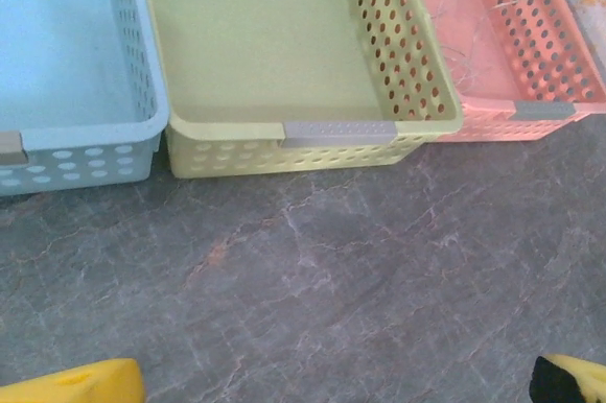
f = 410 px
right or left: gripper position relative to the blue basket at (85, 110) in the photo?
right
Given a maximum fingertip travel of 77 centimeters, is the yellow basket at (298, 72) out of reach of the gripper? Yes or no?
no
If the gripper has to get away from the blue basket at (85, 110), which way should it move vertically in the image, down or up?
down
